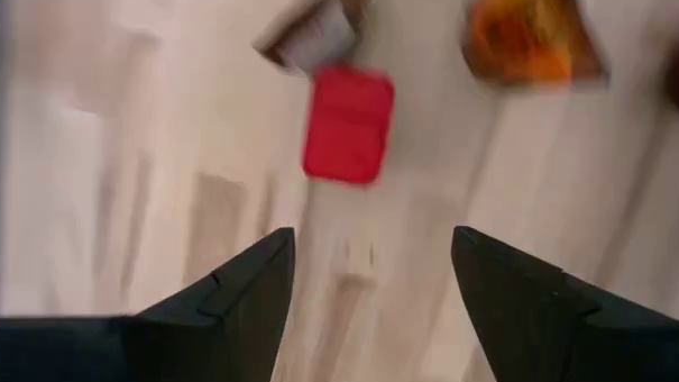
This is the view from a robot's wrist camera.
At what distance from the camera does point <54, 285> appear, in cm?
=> Around 35 cm.
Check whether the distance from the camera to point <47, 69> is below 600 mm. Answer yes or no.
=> Yes.
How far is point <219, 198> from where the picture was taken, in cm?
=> Around 31 cm.
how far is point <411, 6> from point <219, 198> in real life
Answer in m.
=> Around 0.22 m.
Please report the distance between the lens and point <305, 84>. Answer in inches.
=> Around 11 in.
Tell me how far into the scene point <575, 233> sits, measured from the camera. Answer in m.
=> Around 0.28 m.
